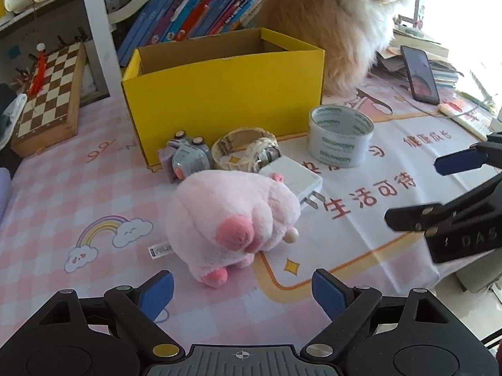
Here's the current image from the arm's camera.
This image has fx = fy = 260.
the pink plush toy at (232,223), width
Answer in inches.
Close to 2.7 inches.
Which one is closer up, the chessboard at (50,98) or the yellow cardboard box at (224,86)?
the yellow cardboard box
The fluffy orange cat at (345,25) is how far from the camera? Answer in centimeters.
That's 35.6 centimeters.
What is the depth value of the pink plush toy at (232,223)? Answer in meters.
0.151 meters, roughly.
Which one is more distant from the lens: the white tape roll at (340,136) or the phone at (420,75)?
The phone.
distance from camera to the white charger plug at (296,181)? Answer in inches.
9.6 inches from the camera.
